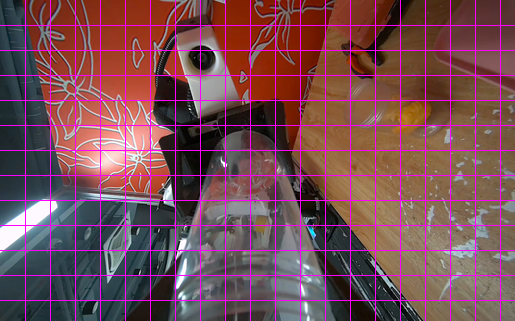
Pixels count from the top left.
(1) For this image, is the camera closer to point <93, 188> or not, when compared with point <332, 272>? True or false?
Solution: False
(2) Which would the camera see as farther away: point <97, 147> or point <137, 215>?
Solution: point <137, 215>
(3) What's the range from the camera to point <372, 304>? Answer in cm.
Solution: 6.1
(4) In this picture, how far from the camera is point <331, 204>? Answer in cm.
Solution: 48.4
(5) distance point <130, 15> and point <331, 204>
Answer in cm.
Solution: 80.7
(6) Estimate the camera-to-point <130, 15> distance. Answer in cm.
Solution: 56.9
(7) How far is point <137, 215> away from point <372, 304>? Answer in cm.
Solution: 107.8
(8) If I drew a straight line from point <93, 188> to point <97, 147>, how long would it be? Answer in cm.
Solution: 18.4
